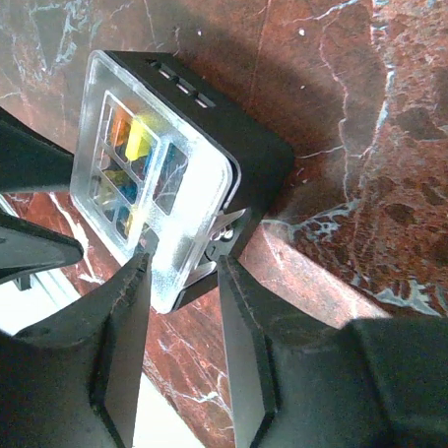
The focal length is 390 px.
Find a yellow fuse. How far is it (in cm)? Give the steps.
Position in the image: (139, 147)
Edge pixels: (135, 160), (143, 126)
Size in the image = √((143 - 135)² + (160 - 126)²) = 35 px
True size ≈ 1.5 cm
Depth = focal length × true size / size in the image = 390 × 1.5 / 35 = 16.7 cm
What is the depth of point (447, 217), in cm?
11.2
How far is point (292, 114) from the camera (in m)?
0.140
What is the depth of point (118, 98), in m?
0.156
